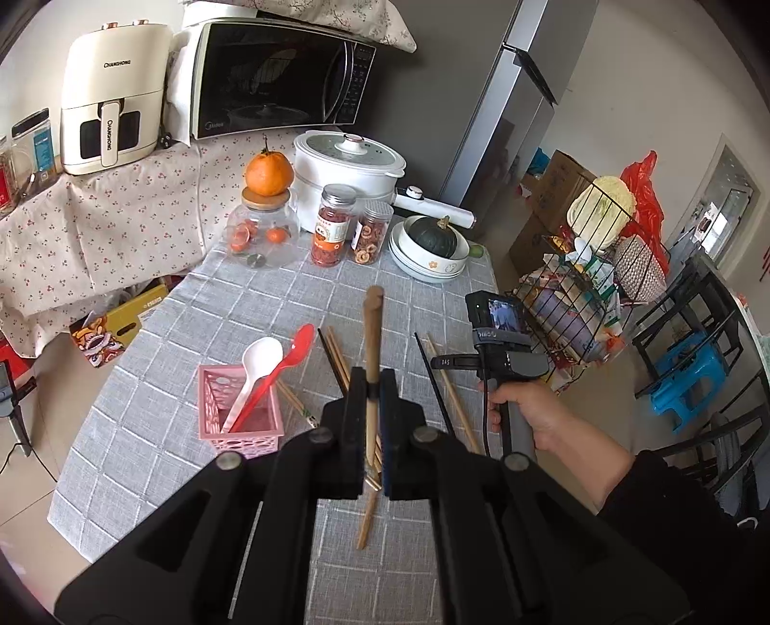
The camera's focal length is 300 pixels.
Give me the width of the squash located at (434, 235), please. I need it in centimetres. 9.2
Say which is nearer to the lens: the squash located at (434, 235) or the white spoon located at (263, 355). white spoon
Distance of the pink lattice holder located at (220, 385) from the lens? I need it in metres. 0.273
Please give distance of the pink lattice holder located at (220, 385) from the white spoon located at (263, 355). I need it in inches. 2.9
